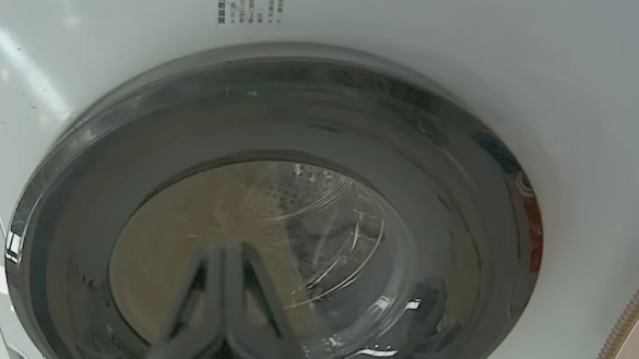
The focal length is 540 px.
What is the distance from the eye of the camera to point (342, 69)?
379 mm

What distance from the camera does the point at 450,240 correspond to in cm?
50.5

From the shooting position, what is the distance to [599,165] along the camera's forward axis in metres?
0.524

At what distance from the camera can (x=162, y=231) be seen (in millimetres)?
498

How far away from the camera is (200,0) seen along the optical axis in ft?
1.253

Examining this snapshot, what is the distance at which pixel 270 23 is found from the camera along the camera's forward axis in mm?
400

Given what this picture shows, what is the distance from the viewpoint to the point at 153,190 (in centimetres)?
43.9

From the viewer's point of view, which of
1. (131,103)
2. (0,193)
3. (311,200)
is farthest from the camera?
(311,200)

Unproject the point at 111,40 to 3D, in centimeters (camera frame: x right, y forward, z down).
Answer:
(-15.2, 38.5, -10.3)

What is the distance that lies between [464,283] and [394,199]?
117mm

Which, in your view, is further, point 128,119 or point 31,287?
point 31,287

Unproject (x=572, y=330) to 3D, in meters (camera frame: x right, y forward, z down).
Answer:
(0.281, 0.652, 0.171)

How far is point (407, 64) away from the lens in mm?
438

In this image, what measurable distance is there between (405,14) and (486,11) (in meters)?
0.059

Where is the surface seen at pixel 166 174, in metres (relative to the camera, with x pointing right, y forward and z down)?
(-0.124, 0.428, -0.006)

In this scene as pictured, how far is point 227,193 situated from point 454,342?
28.6 centimetres

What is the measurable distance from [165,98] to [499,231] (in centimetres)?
30.2

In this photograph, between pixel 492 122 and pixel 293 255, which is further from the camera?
pixel 293 255

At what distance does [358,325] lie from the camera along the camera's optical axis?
61.6 cm

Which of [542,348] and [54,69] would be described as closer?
[54,69]

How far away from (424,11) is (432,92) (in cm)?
6.1

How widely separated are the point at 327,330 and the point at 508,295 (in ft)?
0.644

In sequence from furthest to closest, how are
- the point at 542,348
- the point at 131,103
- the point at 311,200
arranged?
the point at 542,348
the point at 311,200
the point at 131,103
